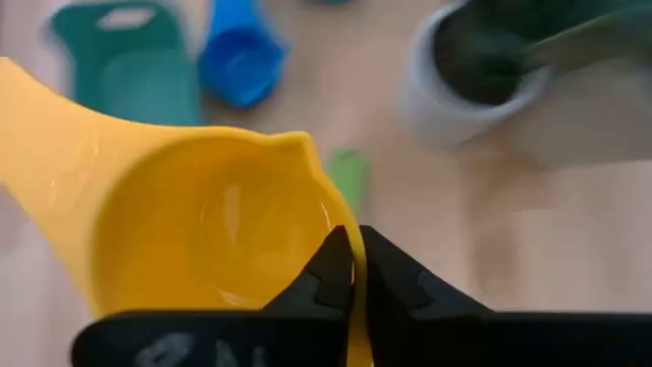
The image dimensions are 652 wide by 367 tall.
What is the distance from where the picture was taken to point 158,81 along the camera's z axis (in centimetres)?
29.9

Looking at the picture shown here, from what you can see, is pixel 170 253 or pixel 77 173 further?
pixel 170 253

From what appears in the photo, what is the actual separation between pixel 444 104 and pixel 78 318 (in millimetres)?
333

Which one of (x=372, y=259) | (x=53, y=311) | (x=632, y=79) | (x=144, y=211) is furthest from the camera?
(x=53, y=311)

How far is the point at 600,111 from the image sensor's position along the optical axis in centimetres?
20.2

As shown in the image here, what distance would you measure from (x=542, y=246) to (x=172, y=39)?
0.38m

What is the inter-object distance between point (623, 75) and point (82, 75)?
1.254 ft

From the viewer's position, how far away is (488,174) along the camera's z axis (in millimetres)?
304

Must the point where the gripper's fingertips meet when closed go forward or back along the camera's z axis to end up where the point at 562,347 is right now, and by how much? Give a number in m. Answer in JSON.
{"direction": "back", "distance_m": 0.075}

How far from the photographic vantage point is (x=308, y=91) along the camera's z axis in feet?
1.01

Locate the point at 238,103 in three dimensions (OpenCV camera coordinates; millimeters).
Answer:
(-70, -66, 271)

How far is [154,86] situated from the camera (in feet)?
0.98

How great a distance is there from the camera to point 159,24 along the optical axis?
27.0 cm

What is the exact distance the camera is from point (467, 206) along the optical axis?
0.30 metres

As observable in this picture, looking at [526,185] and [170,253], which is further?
[526,185]

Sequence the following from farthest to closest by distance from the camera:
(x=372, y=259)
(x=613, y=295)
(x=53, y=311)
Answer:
(x=613, y=295) > (x=53, y=311) > (x=372, y=259)

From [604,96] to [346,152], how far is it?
0.590 ft

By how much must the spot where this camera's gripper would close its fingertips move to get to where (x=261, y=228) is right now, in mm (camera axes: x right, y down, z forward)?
(-35, -1, 20)

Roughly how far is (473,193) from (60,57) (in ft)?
1.32

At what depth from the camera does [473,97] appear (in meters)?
0.23

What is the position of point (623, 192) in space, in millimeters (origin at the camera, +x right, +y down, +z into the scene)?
(286, 8, 309)

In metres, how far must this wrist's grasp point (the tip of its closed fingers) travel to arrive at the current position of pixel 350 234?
0.02

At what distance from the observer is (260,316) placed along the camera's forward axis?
33 millimetres

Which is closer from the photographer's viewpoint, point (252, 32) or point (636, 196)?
point (252, 32)

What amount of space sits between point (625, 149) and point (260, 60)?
0.933 feet

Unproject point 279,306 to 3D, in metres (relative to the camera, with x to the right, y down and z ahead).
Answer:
(-0.007, 0.021, 0.055)

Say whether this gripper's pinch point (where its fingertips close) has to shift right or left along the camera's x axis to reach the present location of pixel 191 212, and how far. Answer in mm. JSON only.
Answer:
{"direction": "left", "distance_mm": 61}
